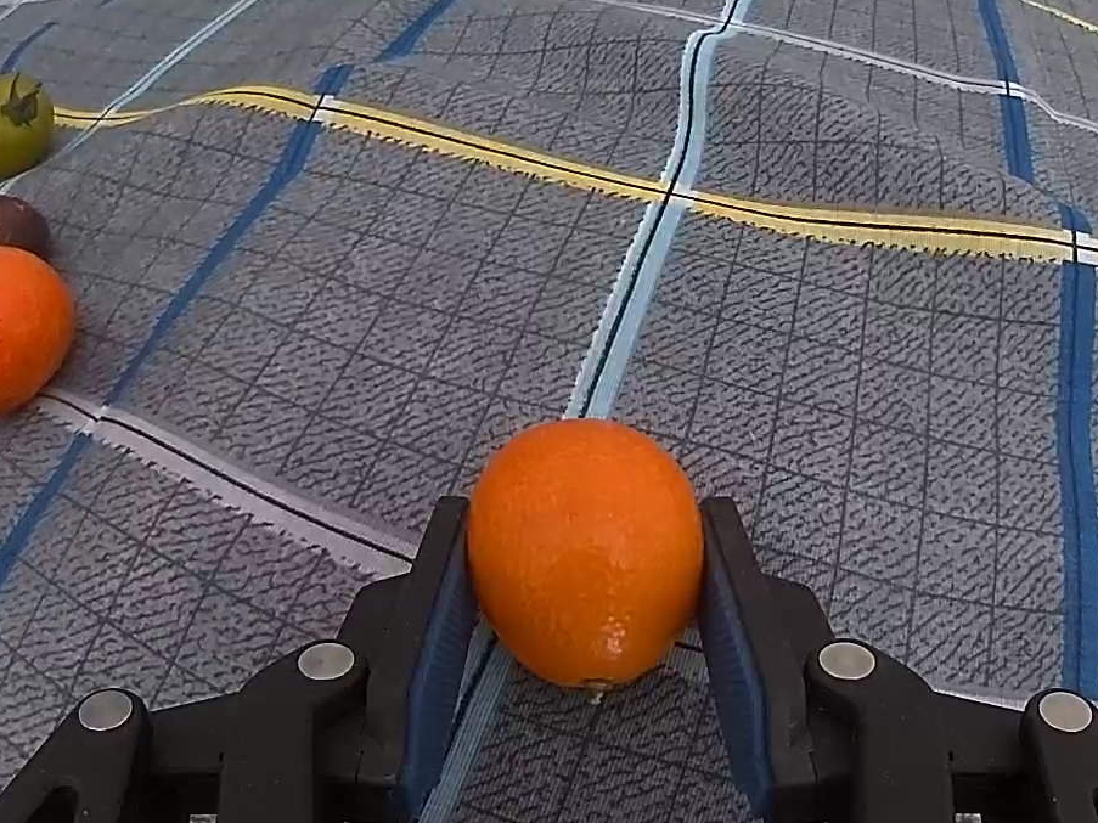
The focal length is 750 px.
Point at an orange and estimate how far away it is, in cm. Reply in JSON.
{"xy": [587, 556], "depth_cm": 9.7}
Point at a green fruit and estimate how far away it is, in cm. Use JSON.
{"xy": [6, 123], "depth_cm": 19.0}
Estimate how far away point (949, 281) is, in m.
0.16
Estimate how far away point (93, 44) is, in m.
0.27
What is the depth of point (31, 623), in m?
0.11
